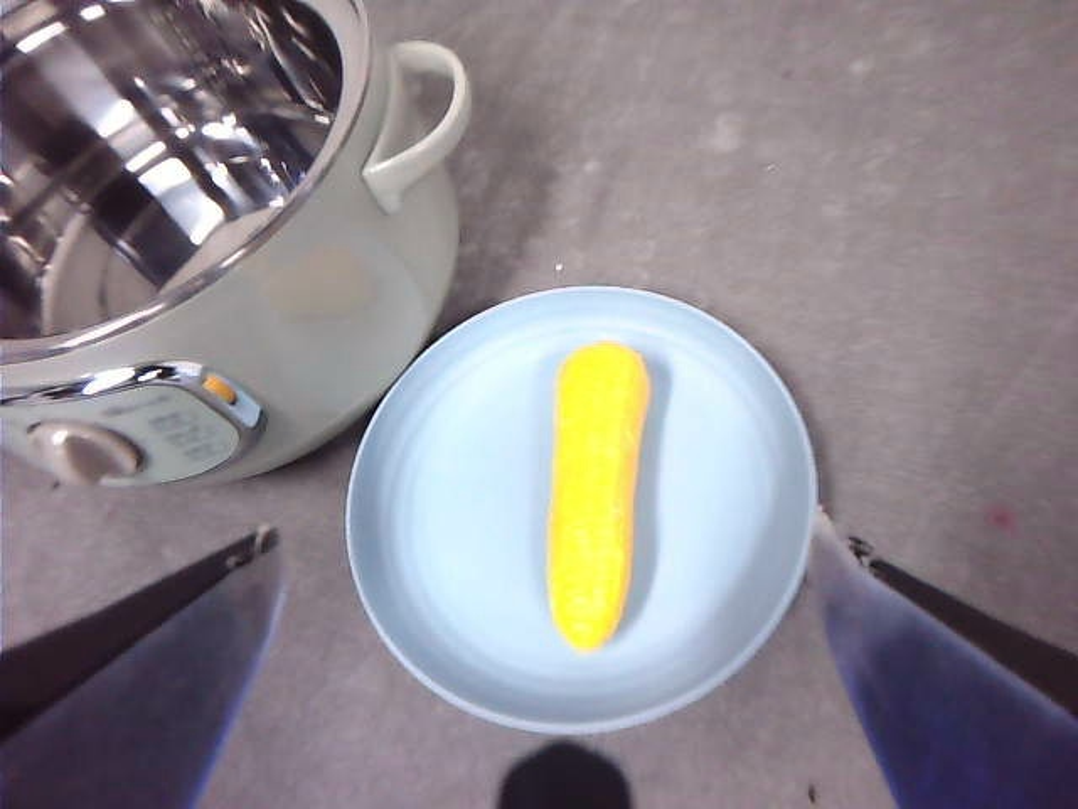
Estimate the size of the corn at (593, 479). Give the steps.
Actual size ≈ 12.9 cm
Edges: (576, 647), (608, 342)
Size in pixels = √((608 - 576)² + (647 - 342)²) = 307 px
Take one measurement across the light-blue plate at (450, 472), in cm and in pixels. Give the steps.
Actual size ≈ 19.8 cm
Edges: (538, 731), (620, 288)
Size in pixels = √((620 - 538)² + (731 - 288)²) = 451 px
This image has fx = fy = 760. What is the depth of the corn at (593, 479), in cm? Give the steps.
Distance from the camera = focal length × actual size / size in pixels = 760 × 12.9 / 307 = 31.9 cm
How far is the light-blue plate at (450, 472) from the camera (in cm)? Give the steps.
Distance from the camera = focal length × actual size / size in pixels = 760 × 19.8 / 451 = 33.4 cm
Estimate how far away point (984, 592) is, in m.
0.296
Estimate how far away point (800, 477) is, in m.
0.310
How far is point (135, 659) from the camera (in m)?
0.078
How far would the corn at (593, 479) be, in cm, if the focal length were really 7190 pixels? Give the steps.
Distance from the camera = focal length × actual size / size in pixels = 7190 × 12.9 / 307 = 302.1 cm
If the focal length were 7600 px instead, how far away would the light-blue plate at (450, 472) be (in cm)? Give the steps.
Distance from the camera = focal length × actual size / size in pixels = 7600 × 19.8 / 451 = 333.7 cm
